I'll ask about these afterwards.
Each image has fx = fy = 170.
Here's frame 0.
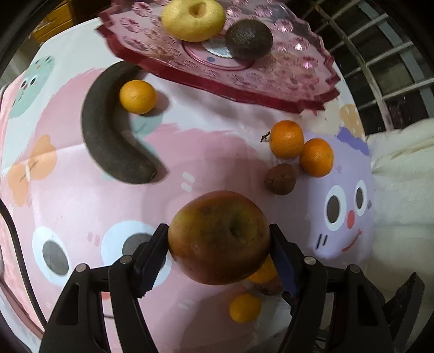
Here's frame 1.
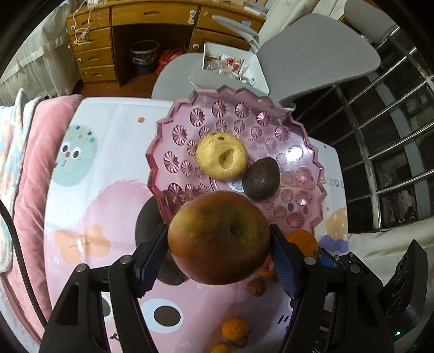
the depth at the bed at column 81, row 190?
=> Around 201 mm.
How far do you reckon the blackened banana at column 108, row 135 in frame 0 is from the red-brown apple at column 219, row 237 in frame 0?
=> 110 mm
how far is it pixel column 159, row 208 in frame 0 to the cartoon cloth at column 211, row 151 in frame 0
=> I get 70 mm.
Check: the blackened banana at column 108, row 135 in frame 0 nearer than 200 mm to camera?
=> Yep.
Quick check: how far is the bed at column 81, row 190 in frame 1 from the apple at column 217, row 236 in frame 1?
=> Looks like 243 mm.
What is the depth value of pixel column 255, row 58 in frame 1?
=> Roughly 587 mm from the viewpoint.
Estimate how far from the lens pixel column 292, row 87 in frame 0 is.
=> 136 mm from the camera.
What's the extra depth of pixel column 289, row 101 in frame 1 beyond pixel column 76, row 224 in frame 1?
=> My estimate is 235 mm.
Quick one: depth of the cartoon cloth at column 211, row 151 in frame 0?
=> Roughly 153 mm from the viewpoint.
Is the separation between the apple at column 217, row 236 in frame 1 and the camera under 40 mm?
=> Nope.
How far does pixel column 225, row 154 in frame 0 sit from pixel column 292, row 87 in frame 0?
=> 101 mm
